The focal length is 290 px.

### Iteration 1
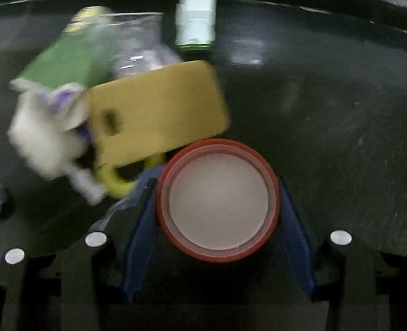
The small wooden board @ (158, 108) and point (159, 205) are 4.6 inches apart.
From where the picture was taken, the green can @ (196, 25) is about 10.2 inches away.
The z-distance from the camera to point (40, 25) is 12.1 inches.

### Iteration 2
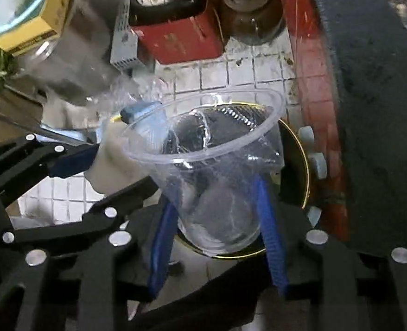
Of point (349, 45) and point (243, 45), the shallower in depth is point (349, 45).
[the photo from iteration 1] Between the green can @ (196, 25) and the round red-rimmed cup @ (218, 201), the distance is 8.3 inches.
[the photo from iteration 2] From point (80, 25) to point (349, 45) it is 35.7 inches.
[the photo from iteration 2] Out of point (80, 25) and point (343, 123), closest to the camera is point (343, 123).
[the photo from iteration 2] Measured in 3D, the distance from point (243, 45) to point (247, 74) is 4.6 inches.
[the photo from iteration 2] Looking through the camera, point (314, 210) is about 16.9 inches away.
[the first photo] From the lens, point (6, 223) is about 9.4 inches away.
